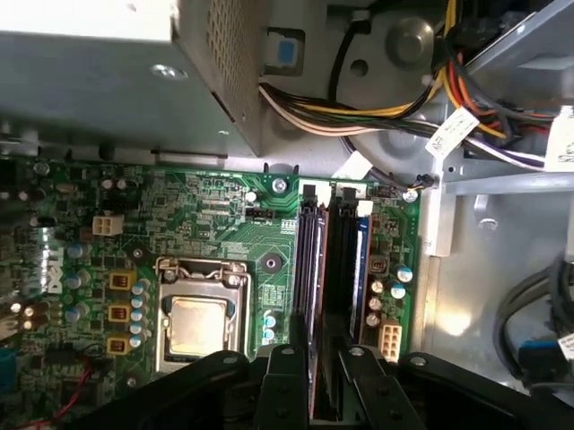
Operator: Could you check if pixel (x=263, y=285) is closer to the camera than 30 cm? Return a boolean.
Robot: True
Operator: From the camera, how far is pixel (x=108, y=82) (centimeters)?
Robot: The depth is 7.6 cm.
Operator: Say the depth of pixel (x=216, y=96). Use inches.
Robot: About 3.3 in from the camera.
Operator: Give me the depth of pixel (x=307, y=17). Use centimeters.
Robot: Roughly 20.0 cm from the viewpoint.
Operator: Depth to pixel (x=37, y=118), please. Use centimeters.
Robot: Close to 12.8 cm.
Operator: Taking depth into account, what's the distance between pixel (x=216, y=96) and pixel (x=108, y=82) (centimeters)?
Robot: Close to 2.3 cm.
